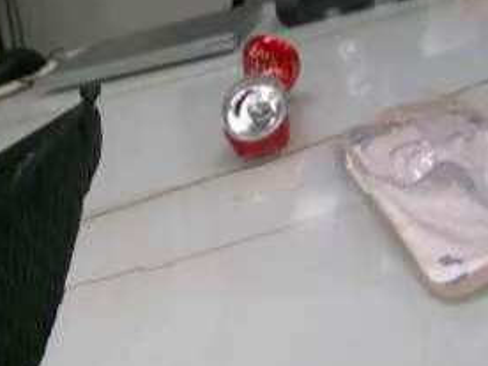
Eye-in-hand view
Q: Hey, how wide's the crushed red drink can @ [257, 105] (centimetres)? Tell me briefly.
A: Probably around 5.2 centimeters.
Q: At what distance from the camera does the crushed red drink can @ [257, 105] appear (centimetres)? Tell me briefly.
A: Depth: 45.8 centimeters.
